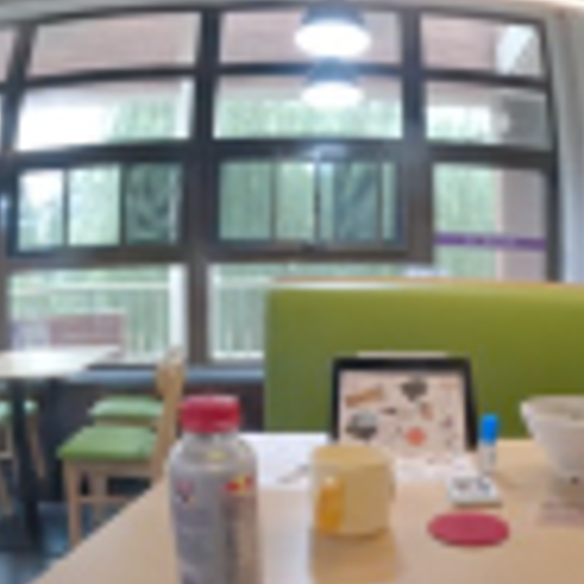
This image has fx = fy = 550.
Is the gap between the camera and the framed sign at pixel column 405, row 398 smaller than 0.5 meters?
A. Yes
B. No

B

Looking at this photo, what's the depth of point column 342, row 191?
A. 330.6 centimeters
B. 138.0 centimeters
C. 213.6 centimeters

A

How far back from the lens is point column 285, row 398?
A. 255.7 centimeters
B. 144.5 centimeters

B

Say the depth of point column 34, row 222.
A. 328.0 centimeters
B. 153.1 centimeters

A

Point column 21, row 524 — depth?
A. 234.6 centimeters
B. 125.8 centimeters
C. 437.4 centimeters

A

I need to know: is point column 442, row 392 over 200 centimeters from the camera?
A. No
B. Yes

A

